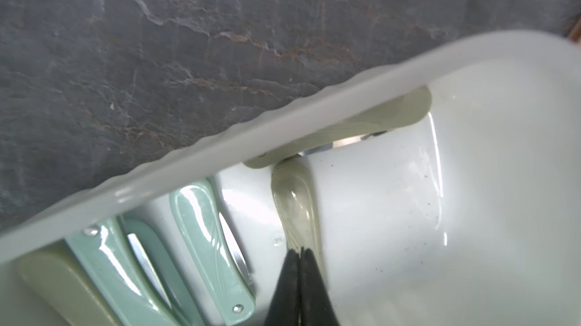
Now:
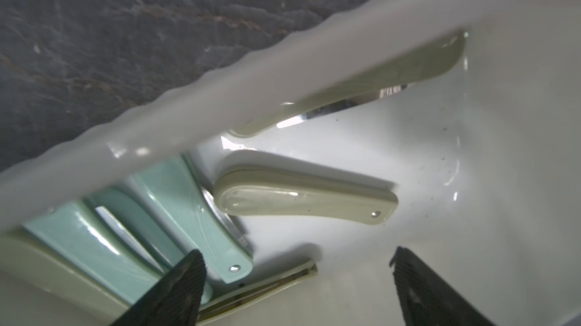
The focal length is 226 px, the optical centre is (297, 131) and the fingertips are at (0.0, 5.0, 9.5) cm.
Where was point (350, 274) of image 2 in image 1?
[350, 322]
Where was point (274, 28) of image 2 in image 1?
[284, 94]
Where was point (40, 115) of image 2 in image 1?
[99, 154]
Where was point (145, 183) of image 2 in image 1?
[173, 212]
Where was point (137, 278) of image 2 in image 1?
[147, 309]
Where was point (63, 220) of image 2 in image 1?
[101, 243]
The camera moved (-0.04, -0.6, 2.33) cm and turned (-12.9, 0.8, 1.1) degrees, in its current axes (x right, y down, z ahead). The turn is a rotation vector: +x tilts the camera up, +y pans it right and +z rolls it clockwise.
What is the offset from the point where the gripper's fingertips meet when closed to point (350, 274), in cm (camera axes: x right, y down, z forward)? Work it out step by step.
Match in image 1: (350, 322)
Lens distortion: small
Without the rotation = (350, 322) rotated by (12.9, -0.8, -1.1) degrees = (342, 246)
Shift in y = 246 − 274 = -28 px
Pixels from centre = 246 − 131 = 115 px
Depth = (focal length × move down − pixels from centre × move ahead) / shift = (226 × (-0.6) − 115 × 2.33) / (-28) = (-135.6 − 267.95) / (-28) = -403.55 / (-28) = 14.4 cm
Right of the camera ≈ 3.4 cm
Down from the camera ≈ 8.6 cm
Offset = (right, down, depth) − fingertips = (3.4, 8.6, 14.4) − (0.0, 5.0, 9.5) = (3.4, 3.6, 4.9) cm
Between the fingers? no
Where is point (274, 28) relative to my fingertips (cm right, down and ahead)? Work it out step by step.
Match in image 1: (284, 94)
Lens distortion: small, but non-square pixels can throw off triangulation
Depth ≈ 8.4 cm
Right of the camera ≈ -0.8 cm
Down from the camera ≈ -3.6 cm
Offset = (right, down, depth) − fingertips = (-0.8, -3.6, 8.4) − (0.0, 5.0, 9.5) = (-0.8, -8.6, -1.1) cm
Between the fingers? no
